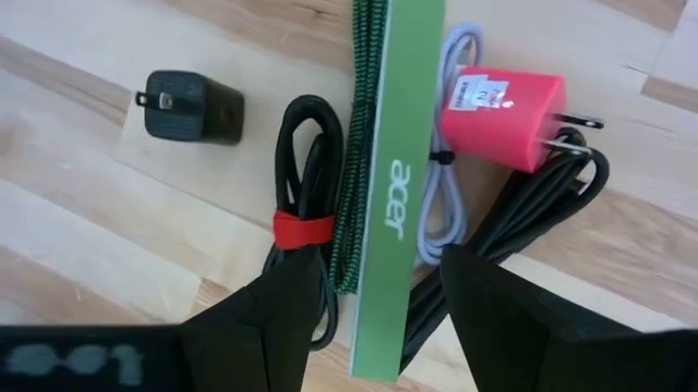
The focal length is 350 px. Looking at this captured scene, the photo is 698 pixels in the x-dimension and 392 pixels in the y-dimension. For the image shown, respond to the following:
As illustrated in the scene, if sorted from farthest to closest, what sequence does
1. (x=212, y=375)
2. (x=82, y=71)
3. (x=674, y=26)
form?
(x=82, y=71)
(x=674, y=26)
(x=212, y=375)

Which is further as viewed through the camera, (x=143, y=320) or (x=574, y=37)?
(x=143, y=320)

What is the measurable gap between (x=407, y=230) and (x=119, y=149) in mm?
198

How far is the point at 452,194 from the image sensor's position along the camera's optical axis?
171 millimetres

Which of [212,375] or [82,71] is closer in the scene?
[212,375]

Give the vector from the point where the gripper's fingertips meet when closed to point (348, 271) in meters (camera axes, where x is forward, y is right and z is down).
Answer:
(0.064, -0.012, 0.016)

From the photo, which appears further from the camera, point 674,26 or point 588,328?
point 674,26

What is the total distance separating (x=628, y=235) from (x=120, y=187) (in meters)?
0.282

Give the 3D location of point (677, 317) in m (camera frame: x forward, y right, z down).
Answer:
(0.166, 0.155, 0.056)

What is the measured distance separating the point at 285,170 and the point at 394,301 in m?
0.091

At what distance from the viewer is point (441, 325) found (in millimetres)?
188

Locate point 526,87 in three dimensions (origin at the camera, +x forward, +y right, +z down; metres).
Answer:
(0.132, 0.066, -0.042)

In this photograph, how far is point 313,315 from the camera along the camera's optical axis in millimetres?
95

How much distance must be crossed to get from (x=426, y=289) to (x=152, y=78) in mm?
161

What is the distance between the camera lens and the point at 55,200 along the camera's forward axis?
0.228 metres

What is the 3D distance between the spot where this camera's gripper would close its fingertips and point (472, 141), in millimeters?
70

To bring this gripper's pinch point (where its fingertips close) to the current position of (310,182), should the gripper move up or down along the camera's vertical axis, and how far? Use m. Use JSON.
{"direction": "up", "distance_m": 0.027}

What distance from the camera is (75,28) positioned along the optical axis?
0.700ft

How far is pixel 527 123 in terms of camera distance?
0.131 meters

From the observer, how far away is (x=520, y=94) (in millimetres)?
133

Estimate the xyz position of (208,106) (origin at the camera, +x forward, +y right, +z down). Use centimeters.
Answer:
(16.4, -6.7, -4.4)

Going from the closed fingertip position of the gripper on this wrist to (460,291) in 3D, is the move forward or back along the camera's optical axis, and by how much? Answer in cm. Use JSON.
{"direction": "back", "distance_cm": 1.9}

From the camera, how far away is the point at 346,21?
0.599ft

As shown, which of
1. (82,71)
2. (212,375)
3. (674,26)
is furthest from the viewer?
(82,71)

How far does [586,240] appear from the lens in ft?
0.560

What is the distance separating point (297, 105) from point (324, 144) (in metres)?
0.022

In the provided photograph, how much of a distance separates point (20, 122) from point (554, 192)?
0.315m
